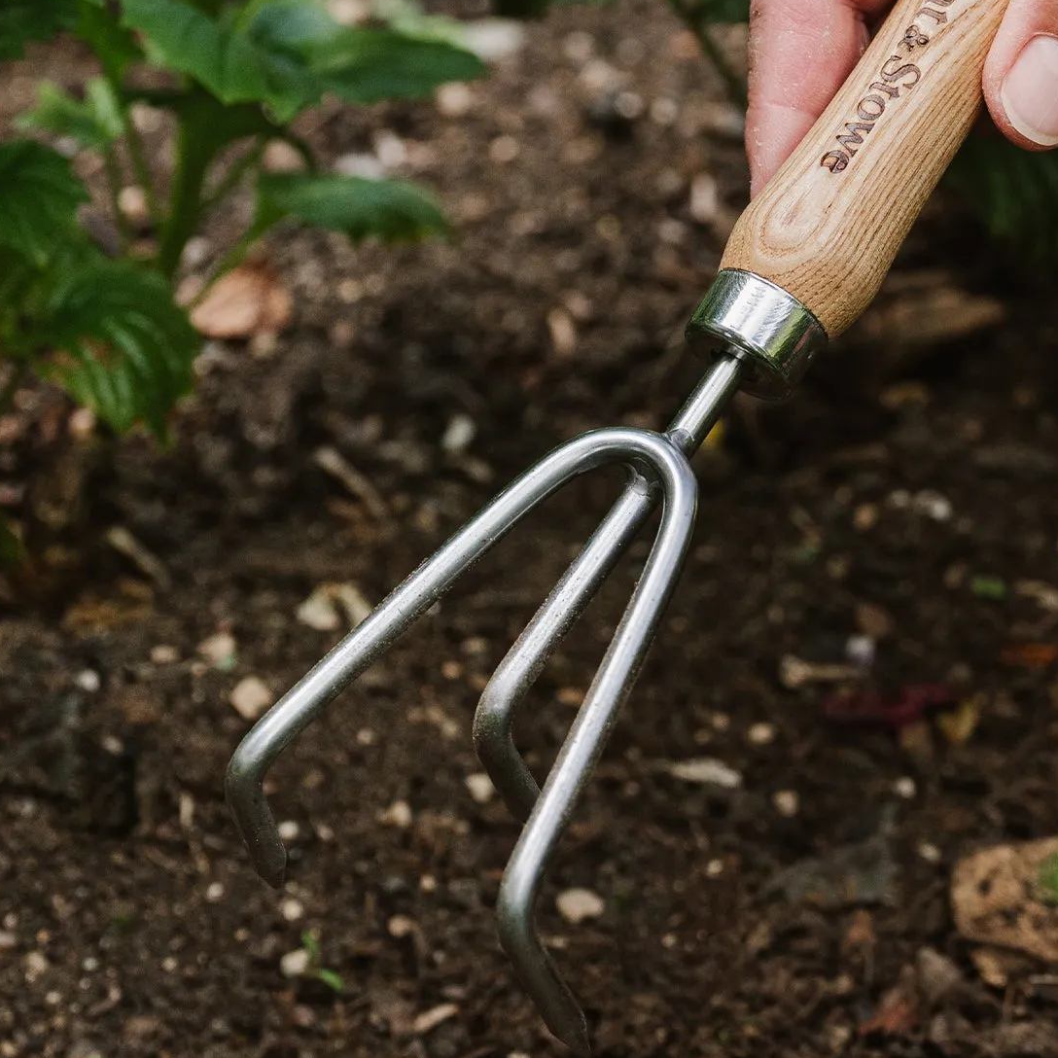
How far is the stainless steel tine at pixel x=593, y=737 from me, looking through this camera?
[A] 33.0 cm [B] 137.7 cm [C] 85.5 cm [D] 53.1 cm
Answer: [D] 53.1 cm
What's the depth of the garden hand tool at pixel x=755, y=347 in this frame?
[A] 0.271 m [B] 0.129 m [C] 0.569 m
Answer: [C] 0.569 m
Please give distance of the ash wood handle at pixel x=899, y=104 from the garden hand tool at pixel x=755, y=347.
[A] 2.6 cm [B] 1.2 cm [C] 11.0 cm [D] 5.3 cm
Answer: [D] 5.3 cm
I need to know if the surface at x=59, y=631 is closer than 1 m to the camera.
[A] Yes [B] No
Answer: [A] Yes
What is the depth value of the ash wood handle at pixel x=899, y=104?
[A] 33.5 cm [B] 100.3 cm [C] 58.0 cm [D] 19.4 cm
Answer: [C] 58.0 cm
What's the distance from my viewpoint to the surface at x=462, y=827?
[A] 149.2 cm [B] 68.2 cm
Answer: [B] 68.2 cm
